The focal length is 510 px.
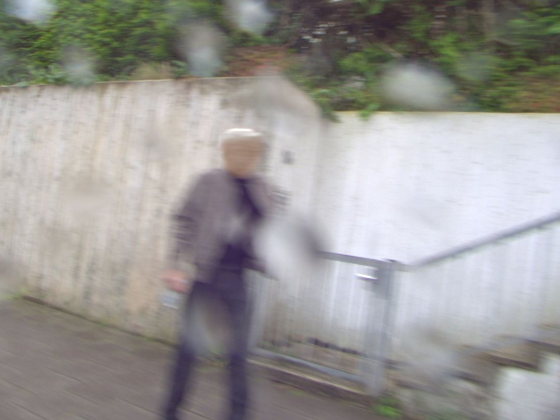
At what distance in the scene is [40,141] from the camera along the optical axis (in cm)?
649

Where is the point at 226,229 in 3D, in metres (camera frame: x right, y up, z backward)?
(-0.32, -0.11, -3.00)

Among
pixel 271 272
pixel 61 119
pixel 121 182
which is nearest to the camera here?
pixel 271 272

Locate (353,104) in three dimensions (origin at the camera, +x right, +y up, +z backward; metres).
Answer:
(0.89, 1.24, -6.31)

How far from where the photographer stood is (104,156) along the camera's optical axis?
585 centimetres

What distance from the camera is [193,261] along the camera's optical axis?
291cm

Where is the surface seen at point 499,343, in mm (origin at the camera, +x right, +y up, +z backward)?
(1929, -1133, -4617)

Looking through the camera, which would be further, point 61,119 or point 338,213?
point 61,119

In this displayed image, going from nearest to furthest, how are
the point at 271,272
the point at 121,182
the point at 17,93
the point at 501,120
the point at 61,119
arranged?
the point at 271,272
the point at 501,120
the point at 121,182
the point at 61,119
the point at 17,93

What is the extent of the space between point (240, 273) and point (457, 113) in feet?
12.4

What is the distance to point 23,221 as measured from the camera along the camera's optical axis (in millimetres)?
6400

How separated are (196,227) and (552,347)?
2640 mm

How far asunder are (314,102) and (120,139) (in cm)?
224

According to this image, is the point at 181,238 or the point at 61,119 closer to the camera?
the point at 181,238

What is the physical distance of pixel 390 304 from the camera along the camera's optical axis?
4.16 m

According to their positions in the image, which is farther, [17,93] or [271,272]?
[17,93]

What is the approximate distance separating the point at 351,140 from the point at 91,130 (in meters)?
3.08

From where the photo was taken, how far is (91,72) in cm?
653

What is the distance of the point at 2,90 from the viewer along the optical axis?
272 inches

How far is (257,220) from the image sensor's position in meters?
3.18

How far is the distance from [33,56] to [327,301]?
18.3 ft

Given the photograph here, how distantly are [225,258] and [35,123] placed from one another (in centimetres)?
477

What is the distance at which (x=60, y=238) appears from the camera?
6038mm
